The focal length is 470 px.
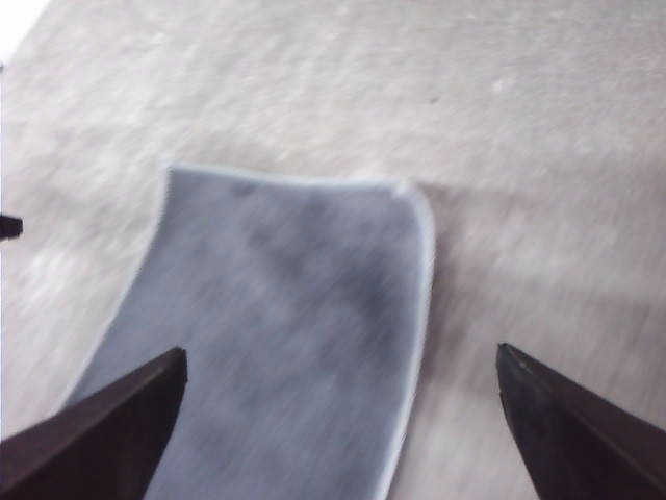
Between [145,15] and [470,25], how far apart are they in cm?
43.6

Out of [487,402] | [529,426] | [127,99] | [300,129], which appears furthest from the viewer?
[127,99]

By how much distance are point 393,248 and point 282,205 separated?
9.2cm

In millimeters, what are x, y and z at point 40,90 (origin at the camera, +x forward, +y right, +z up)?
(636, -407, 213)

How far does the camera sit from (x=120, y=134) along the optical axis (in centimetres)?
46.6

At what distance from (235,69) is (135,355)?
0.823 feet

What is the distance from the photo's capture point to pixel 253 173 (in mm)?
340

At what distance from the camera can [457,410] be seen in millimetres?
204

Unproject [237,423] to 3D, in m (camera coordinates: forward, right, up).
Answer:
(0.257, -0.057, -0.095)

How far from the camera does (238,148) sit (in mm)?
361

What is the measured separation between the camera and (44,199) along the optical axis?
1.603ft

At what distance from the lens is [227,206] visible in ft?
1.112

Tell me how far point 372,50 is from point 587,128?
0.163 meters

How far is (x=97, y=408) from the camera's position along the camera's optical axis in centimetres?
9.0

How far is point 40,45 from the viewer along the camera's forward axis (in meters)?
0.727

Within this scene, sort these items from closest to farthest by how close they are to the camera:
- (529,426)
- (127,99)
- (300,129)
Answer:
(529,426)
(300,129)
(127,99)

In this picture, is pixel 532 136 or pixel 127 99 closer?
pixel 532 136

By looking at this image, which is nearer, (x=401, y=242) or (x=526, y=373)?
(x=526, y=373)

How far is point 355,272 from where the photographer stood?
26.0cm

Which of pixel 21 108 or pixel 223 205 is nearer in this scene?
pixel 223 205

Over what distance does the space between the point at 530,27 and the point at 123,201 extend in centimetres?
34.0

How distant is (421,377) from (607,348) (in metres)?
0.077

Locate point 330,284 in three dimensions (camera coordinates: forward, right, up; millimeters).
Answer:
(265, -7, -20)
